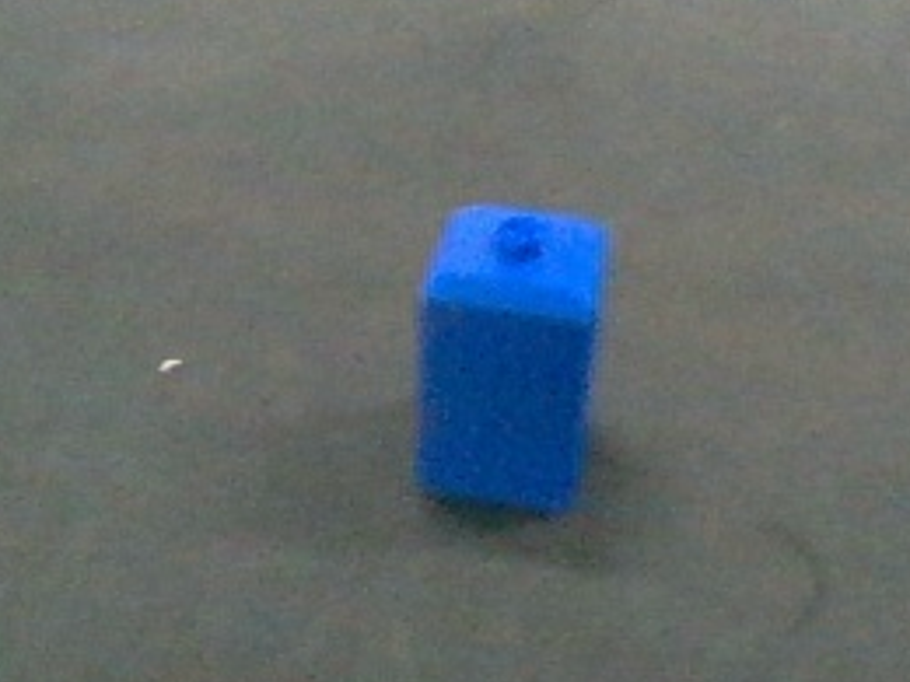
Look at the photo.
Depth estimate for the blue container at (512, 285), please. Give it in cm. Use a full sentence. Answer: The camera sees the blue container at (512, 285) at a depth of 36.6 cm.
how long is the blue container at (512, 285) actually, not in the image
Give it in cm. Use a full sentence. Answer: In real life, the blue container at (512, 285) is about 8.3 cm long.
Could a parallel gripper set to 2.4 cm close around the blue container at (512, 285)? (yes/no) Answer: no
